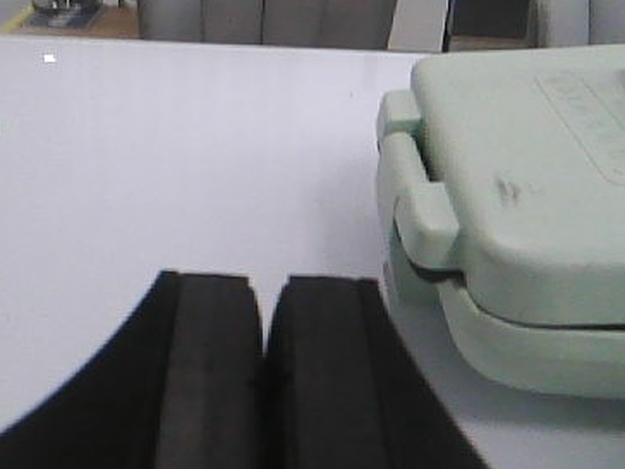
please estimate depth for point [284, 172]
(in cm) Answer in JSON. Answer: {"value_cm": 63.2}
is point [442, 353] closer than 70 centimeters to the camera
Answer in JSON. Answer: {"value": true}
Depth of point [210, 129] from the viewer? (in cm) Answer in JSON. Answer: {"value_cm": 69.4}
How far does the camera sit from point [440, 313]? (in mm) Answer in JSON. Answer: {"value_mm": 462}
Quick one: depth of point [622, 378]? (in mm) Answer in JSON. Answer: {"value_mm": 378}
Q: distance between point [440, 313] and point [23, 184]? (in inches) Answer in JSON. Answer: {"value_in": 12.0}
